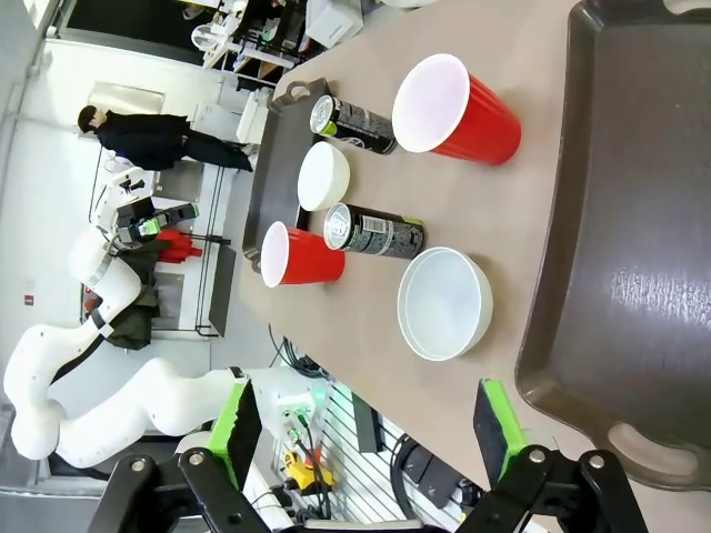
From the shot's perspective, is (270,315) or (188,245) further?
(188,245)

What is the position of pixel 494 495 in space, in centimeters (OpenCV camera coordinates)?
(3.2, 5.1, 8.0)

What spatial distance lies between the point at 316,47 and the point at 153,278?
268.0cm

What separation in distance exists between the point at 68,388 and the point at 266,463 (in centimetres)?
367.2

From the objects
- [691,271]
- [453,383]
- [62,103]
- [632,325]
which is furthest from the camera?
[62,103]

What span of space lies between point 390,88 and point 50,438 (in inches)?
36.71

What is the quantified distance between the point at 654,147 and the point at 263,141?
32.92 inches

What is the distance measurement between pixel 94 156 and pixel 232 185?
1.473 meters

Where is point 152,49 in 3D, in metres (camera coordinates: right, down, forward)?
(-2.094, -2.320, 3.327)

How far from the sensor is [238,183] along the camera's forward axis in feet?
12.605

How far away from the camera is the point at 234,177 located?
3911mm

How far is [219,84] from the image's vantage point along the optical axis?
3641 mm

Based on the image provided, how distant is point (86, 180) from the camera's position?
10.585 ft

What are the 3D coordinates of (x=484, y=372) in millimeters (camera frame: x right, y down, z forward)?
(132, 100, 393)

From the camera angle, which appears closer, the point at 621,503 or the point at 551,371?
the point at 621,503

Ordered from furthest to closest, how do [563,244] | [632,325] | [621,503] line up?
1. [563,244]
2. [632,325]
3. [621,503]

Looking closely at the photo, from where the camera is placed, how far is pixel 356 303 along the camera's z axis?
1.933 ft

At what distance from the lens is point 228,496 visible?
76 mm

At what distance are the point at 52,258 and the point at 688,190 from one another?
173.81 inches

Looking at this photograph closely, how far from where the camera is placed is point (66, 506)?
8.654 ft

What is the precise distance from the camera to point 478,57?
423mm

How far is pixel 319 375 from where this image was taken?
2.975 ft

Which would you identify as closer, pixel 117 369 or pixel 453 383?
pixel 453 383
